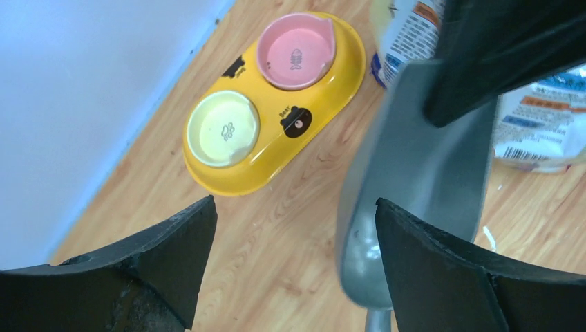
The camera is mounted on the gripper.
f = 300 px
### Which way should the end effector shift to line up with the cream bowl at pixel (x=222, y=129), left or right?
left

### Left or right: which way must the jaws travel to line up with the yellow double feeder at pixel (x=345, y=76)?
right

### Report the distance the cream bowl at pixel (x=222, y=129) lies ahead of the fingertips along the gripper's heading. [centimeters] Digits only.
29.5

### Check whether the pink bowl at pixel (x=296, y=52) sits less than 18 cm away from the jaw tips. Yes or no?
No.

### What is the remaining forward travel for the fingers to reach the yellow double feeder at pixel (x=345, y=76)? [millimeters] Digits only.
327

